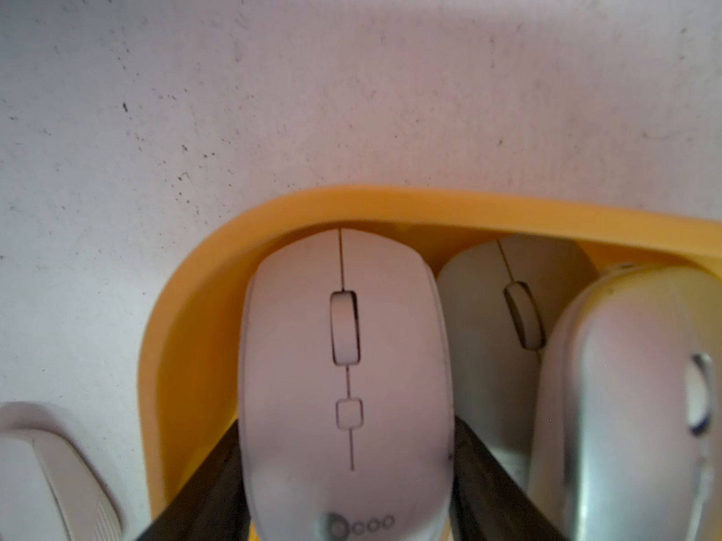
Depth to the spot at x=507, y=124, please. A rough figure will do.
110 mm.

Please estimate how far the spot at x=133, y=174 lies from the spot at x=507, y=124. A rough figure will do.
144 mm.

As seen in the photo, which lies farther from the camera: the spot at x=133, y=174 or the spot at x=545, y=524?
The spot at x=133, y=174.

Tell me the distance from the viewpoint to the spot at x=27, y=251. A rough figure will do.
125 mm.

